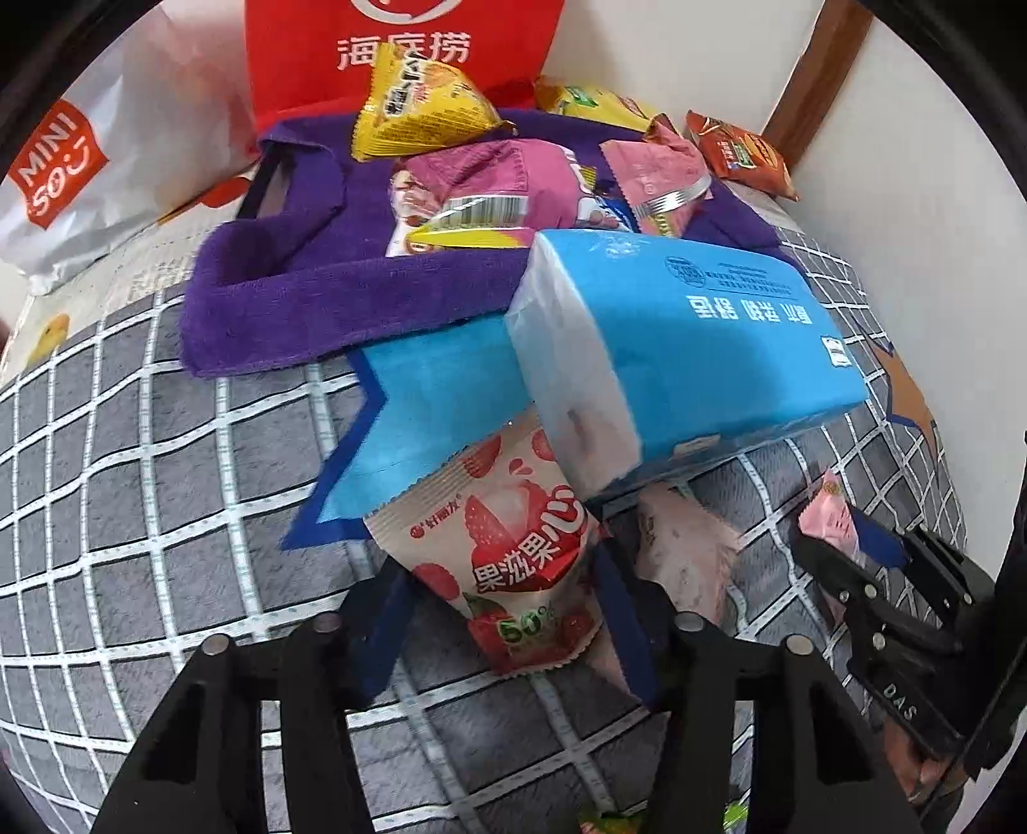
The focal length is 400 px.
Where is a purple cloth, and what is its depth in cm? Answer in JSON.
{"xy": [297, 285], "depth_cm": 11.5}
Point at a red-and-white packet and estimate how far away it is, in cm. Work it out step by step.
Pixel: (493, 531)
Edge pixels: (446, 599), (586, 512)
Span in the image = √((586 − 446)² + (599 − 512)²) = 165 px
Physical span ≈ 4.8 cm
Depth = focal length × physical span ÷ span in the image = 400 × 4.8 ÷ 165 = 11.6 cm
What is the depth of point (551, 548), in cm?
10.8
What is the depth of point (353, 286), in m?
0.123
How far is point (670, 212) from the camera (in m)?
0.186
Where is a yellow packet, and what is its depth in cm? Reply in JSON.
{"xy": [454, 111], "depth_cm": 12.1}
